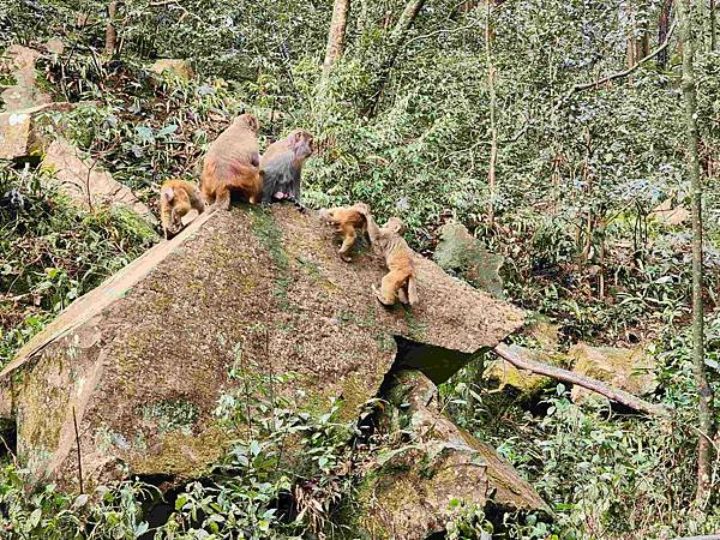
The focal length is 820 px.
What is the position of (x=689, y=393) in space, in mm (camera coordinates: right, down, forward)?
(2754, 1028, 6852)

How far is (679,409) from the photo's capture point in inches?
256

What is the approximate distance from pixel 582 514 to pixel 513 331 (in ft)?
4.62

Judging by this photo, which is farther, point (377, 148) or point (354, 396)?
point (377, 148)

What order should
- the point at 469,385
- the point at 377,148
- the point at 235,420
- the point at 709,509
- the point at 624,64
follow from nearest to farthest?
the point at 235,420
the point at 709,509
the point at 469,385
the point at 377,148
the point at 624,64

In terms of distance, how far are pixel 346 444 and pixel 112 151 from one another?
656cm

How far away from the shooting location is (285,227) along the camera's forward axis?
586cm

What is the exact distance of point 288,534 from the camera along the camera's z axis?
14.9ft

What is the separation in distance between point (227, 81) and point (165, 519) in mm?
10439

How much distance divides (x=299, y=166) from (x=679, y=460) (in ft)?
12.2

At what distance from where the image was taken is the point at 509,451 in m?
6.88

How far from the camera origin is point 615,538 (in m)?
5.24

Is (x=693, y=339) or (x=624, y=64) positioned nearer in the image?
(x=693, y=339)

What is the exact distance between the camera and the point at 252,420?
4859mm

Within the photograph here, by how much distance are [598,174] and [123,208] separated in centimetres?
659

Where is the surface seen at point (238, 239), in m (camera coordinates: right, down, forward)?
(-0.82, -0.21, 5.52)

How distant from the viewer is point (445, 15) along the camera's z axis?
15312 millimetres

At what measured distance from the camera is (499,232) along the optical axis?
463 inches

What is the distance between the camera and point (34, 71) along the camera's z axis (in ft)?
36.0

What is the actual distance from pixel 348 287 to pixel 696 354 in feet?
8.94

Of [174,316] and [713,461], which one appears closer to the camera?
[174,316]

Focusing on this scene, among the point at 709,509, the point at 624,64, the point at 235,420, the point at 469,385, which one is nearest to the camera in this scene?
the point at 235,420

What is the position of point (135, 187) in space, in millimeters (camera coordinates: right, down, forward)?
(-2745, -1003, 10000)
